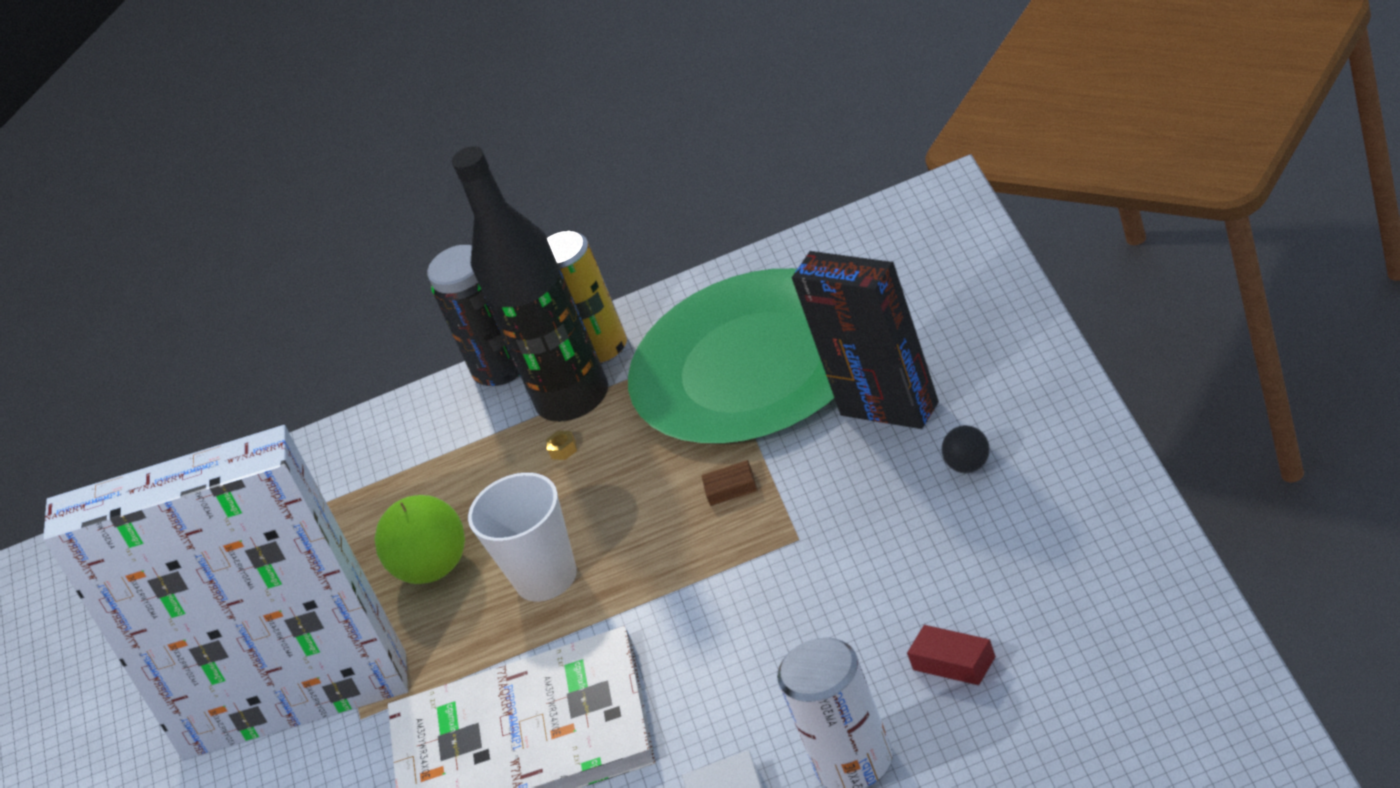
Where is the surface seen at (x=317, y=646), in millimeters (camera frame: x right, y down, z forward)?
(-334, 221, 2516)

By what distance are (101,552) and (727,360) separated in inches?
25.76

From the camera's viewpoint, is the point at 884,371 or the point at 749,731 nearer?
the point at 749,731

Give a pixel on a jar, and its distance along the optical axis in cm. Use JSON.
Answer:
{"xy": [470, 317], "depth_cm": 277.9}

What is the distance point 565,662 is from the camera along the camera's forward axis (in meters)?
2.509

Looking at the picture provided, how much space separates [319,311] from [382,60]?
2.134 ft

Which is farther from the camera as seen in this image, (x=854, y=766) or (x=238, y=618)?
(x=238, y=618)

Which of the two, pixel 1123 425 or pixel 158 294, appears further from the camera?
pixel 158 294

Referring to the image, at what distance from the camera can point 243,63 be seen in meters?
5.042

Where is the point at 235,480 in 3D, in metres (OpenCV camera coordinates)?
(-0.384, 0.072, 2.384)

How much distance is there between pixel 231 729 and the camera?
2.568 meters

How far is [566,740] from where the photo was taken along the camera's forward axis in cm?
244.0

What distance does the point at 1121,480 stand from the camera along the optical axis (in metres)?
2.501

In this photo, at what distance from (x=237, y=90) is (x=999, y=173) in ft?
6.353

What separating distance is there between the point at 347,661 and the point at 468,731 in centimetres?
13.3

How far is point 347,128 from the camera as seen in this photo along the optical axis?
15.730 ft

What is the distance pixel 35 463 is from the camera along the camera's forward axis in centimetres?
437.0

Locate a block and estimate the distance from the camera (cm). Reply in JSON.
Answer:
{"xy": [951, 654], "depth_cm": 237.9}

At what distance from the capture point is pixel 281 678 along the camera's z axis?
2535 millimetres
